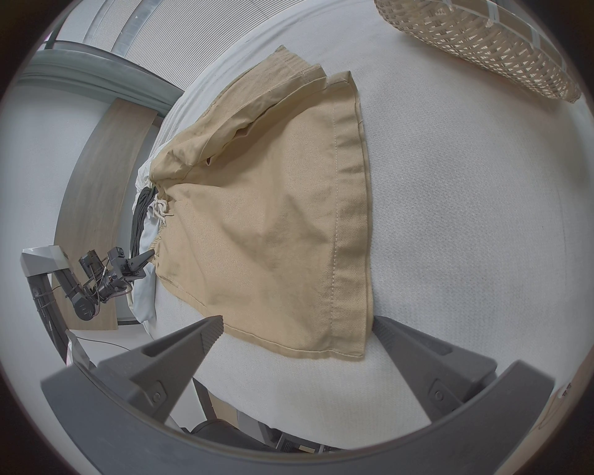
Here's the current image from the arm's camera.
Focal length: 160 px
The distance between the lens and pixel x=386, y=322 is 7.5cm.
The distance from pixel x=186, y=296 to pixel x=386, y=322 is 27.3cm.
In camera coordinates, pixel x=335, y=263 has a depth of 10.2cm.
